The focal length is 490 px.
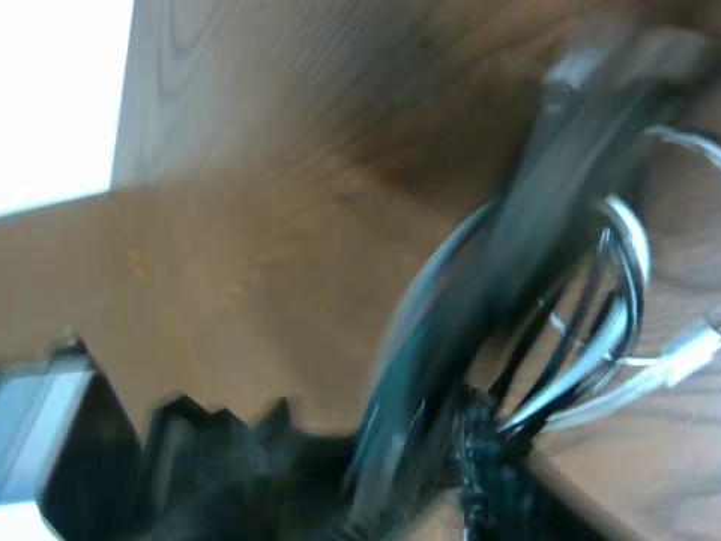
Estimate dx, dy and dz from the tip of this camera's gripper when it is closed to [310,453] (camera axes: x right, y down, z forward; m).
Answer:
(-0.016, 0.024, 0.062)

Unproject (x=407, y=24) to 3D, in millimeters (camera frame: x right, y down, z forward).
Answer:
(25, -131, 257)

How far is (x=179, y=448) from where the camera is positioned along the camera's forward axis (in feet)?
0.574

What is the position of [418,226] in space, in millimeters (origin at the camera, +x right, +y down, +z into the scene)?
(36, -28, 303)

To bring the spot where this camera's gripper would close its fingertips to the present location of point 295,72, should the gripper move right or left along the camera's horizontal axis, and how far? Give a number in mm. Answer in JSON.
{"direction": "left", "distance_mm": 48}

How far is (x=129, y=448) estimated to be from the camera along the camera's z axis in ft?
0.503

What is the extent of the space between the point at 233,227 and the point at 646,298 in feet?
1.400

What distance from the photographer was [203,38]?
0.446 meters

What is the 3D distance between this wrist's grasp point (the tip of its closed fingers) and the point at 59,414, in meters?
0.078

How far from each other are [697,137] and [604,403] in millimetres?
131

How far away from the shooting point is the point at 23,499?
10.5 centimetres

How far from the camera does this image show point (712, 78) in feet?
0.536

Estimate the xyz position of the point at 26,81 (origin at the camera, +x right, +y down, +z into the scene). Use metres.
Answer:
(-0.416, -0.235, 0.603)

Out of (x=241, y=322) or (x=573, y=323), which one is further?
(x=241, y=322)

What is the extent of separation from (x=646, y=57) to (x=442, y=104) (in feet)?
0.335

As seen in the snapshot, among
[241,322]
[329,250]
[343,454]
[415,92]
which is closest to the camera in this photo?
[343,454]

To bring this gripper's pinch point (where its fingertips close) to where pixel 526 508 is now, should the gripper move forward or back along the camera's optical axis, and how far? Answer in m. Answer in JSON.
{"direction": "back", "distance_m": 0.037}

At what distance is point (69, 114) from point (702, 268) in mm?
792

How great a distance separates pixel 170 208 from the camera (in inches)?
27.39

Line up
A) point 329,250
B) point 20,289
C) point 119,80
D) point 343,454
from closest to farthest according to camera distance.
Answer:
point 343,454 → point 329,250 → point 119,80 → point 20,289

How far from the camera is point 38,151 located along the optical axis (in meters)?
0.761

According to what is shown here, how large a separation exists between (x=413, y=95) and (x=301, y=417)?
41.2 cm

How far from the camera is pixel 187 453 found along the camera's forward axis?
0.563ft

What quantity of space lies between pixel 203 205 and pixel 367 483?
498mm

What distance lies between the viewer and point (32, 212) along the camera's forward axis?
929 mm

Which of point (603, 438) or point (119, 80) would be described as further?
point (119, 80)

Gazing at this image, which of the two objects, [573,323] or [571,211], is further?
[573,323]
